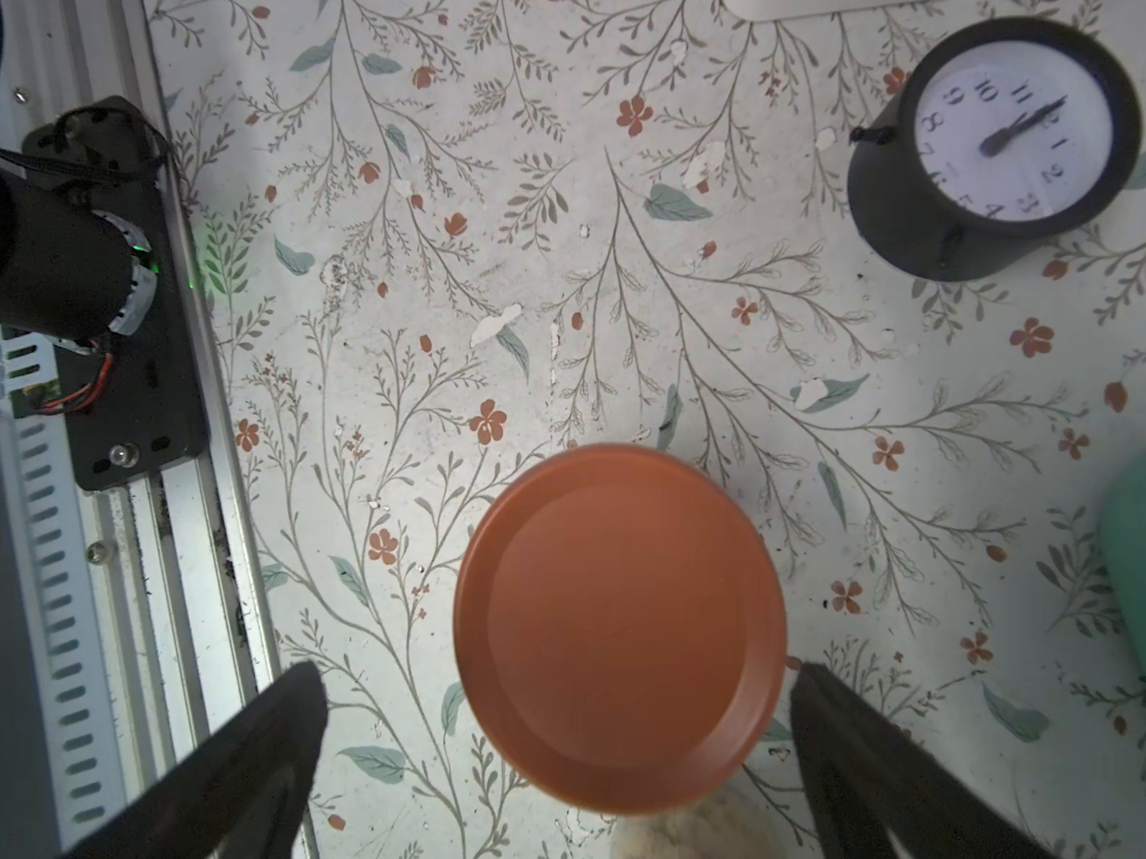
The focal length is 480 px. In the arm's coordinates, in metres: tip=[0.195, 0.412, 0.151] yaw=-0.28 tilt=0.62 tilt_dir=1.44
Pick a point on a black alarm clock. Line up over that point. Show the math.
Black alarm clock: pixel (996, 153)
Going straight down, the gripper lands at: (592, 582)
Gap right in the picture: about 0.168 m
Gap up in the picture: about 0.168 m
Picture right, in the arm's axes = (cos(yaw), sin(yaw)) = (cos(-0.28), sin(-0.28)) = (0.961, -0.276)
Picture up, in the arm's axes = (-sin(yaw), cos(yaw)) = (0.276, 0.961)
Move = gap right * picture right + gap up * picture up = 0.168 * (0.961, -0.276) + 0.168 * (0.276, 0.961) = (0.208, 0.115) m
Target = tip + move = (0.195, 0.412) + (0.208, 0.115) = (0.403, 0.527) m
Length of the move = sqrt(0.208^2 + 0.115^2) = 0.238 m
Lined up to begin with (within 0.02 m)? 0.238 >= 0.02, so no
